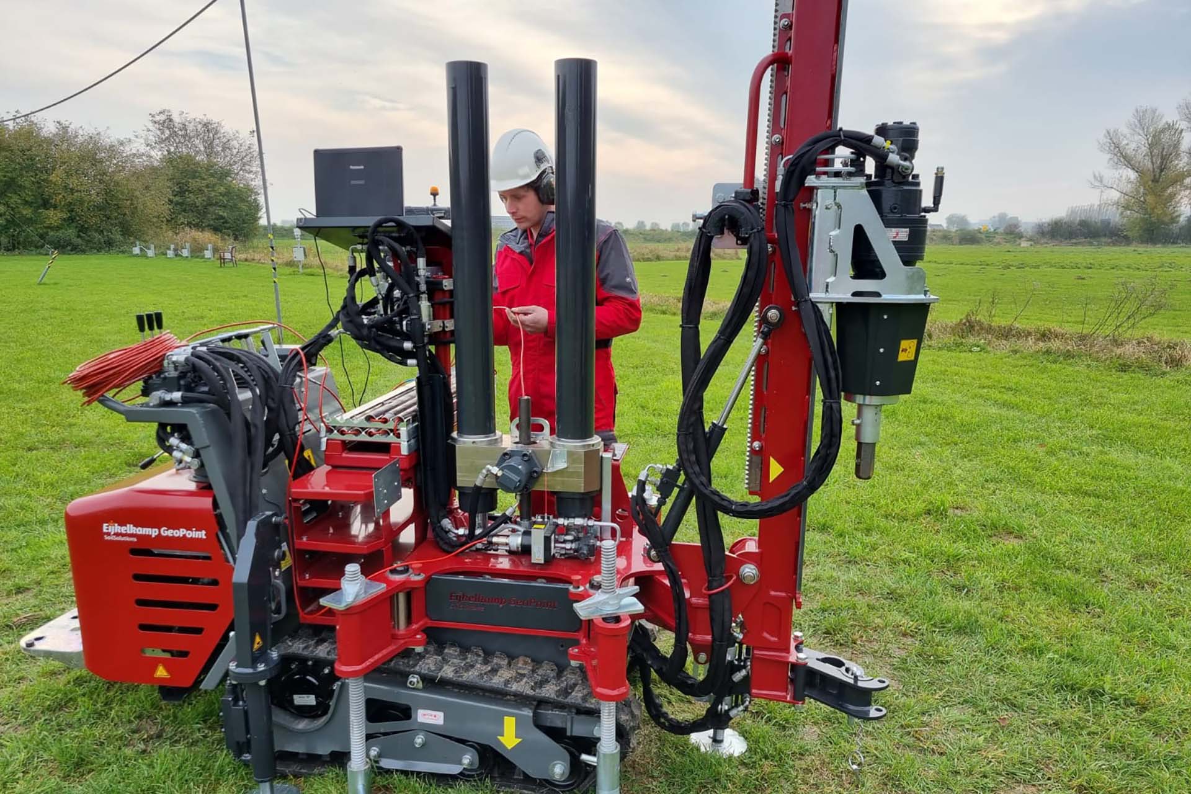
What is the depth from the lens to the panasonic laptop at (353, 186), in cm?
286.5
